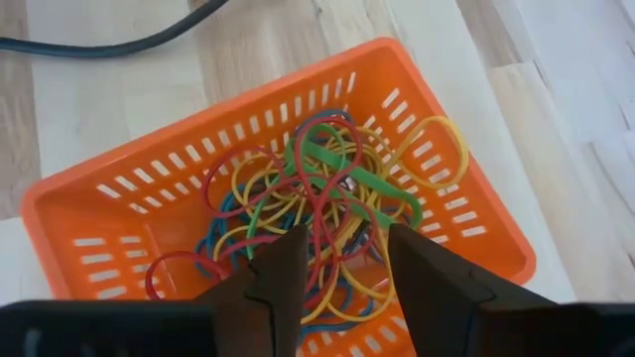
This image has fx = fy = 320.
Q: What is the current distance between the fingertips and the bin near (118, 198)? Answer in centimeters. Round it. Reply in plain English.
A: The distance from the fingertips to the bin near (118, 198) is 10 centimeters.
